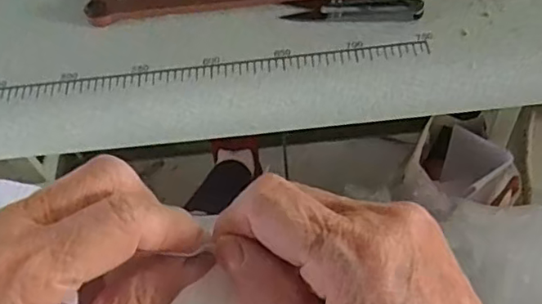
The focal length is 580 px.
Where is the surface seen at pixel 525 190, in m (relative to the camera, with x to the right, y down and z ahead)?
(0.472, 0.071, 1.055)

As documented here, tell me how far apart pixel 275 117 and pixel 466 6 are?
0.163 meters

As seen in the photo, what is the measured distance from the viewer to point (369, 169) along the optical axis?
1109mm

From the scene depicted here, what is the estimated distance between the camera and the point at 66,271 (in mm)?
174

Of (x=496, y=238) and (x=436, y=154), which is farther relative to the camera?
(x=436, y=154)

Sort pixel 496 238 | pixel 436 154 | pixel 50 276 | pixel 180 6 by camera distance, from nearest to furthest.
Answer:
pixel 50 276 → pixel 180 6 → pixel 496 238 → pixel 436 154

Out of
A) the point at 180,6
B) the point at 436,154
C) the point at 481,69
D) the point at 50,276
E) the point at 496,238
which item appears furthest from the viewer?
the point at 436,154

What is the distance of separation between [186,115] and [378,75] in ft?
0.443

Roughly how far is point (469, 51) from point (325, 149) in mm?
763

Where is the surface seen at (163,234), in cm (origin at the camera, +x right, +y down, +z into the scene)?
(-3.6, 2.8, 19.5)

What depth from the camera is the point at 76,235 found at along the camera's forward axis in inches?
6.99

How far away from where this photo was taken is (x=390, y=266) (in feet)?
0.564

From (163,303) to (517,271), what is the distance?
63.3cm

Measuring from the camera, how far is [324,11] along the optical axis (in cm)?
42.3

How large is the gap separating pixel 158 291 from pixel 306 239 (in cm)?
6.1

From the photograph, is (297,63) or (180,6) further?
(180,6)

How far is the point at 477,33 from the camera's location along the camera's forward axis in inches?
15.79

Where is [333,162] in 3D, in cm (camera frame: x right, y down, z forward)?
(12.6, 2.0, 114.6)

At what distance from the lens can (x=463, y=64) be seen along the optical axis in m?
0.392

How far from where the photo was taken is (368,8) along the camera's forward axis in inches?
16.51

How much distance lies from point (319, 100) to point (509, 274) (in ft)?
1.541

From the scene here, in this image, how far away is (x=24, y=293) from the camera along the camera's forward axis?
169 millimetres

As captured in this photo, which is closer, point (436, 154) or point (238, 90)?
point (238, 90)
